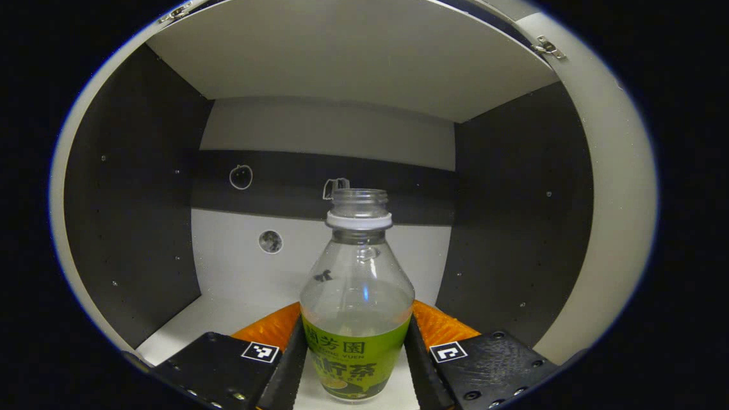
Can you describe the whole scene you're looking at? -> A clear plastic item with a green label and an open top stands between two dark gripper fingers with orange parts. Behind it is a box-like enclosure with dark side walls and a pale back wall crossed by a dark band. A few small drawings or stickers are on the back wall, and the view is rounded with black corners.
What is the Euclidean distance between the green label near (357, 350) and the point near (203, 313)? -> 36.4 cm.
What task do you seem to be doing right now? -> I seem to be gripping or handling a plastic bottle inside a box-like enclosure.
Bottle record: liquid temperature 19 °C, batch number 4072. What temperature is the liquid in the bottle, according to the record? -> 19 °C
In this picture, how far from the camera is the spot at (370, 184)? -> 32.8 cm.
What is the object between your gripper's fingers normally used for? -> It is normally used for holding a drink.
Who's farther from the camera here, the point near (203, 313) or the green label near (357, 350)? -> The point near (203, 313).
